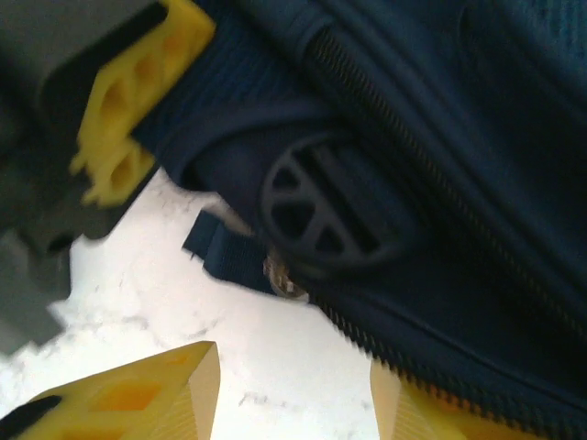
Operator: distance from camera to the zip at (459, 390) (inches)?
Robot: 2.4 in
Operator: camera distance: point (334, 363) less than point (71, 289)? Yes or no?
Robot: Yes
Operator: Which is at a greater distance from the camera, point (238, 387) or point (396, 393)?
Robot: Point (238, 387)
